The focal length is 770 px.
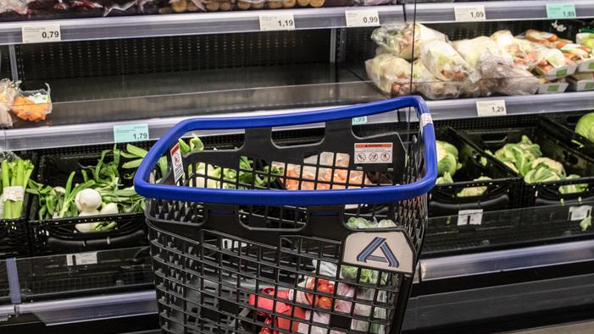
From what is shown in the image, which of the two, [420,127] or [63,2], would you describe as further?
[63,2]

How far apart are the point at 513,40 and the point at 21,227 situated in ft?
6.93

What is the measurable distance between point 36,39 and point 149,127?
1.55 ft

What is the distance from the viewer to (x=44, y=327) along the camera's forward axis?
8.72 ft

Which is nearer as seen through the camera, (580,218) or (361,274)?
(361,274)

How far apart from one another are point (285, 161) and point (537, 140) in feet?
6.09

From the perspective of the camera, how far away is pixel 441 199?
285cm

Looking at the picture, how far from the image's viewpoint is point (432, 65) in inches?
118

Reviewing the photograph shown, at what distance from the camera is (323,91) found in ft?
9.71

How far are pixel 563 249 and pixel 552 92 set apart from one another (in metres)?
0.63

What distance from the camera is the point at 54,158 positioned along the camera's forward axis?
2.84m

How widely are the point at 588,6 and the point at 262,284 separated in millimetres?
2021

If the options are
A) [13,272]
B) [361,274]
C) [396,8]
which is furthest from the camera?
[396,8]

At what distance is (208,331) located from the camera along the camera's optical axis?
1.67 m

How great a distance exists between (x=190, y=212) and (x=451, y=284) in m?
1.56

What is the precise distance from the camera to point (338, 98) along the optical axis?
290cm

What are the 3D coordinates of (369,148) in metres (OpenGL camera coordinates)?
(0.18, 0.05, -1.89)

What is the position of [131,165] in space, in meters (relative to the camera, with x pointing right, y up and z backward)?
(-0.58, 0.01, -2.69)

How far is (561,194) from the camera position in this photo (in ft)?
9.81

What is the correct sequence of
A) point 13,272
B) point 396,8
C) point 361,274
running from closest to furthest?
1. point 361,274
2. point 13,272
3. point 396,8

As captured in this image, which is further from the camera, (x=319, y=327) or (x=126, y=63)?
(x=126, y=63)

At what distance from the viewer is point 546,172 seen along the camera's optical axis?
3096 mm

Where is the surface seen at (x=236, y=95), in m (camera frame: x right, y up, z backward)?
(-0.23, 0.27, -2.88)
